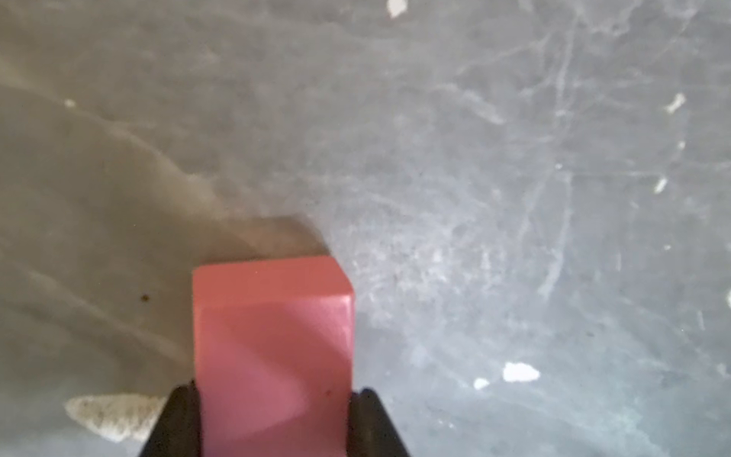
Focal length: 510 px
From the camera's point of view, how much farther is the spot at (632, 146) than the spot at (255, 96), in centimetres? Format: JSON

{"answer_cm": 2.8}

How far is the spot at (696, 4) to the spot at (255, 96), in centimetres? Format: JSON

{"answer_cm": 9.0}

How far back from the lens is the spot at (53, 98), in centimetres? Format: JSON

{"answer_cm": 8.0}

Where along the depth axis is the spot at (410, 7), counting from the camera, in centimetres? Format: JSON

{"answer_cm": 9.4}

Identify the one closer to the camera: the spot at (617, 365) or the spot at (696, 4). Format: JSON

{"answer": "spot at (696, 4)"}

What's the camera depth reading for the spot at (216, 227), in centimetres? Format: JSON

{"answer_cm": 9.8}

